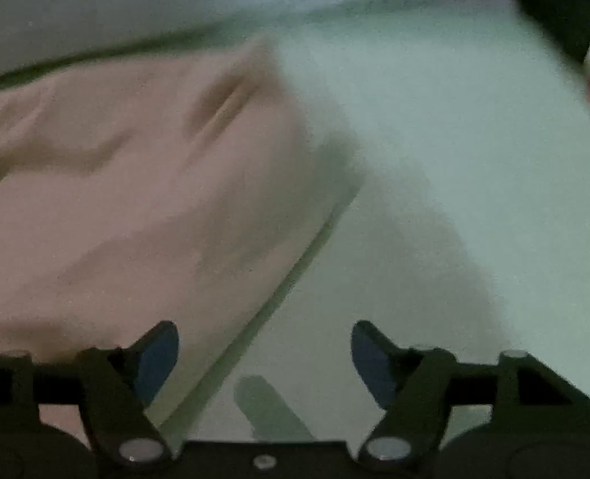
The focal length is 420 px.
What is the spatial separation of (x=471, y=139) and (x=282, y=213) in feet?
0.512

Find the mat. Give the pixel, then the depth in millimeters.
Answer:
(458,200), 247 millimeters

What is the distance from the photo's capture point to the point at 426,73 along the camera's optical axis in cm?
34.2

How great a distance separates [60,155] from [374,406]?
0.839 feet

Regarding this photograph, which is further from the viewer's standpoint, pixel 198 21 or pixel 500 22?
pixel 500 22

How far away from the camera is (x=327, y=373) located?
179mm

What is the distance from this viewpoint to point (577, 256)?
21.8 centimetres

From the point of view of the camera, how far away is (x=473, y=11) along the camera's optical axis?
1.420ft

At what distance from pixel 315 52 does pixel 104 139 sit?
7.90 inches

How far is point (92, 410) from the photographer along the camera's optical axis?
65 mm

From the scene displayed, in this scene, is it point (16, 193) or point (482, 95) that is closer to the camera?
point (16, 193)

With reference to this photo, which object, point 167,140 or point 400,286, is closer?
point 400,286

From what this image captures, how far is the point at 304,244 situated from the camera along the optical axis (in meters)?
0.222

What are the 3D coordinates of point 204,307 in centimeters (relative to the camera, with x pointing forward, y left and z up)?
(19.4, 4.1, -3.1)

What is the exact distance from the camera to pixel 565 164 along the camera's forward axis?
10.66 inches

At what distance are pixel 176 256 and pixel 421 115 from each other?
0.206m

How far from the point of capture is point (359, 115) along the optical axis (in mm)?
298

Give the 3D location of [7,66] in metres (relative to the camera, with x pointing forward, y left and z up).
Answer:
(0.359, 0.308, 0.187)
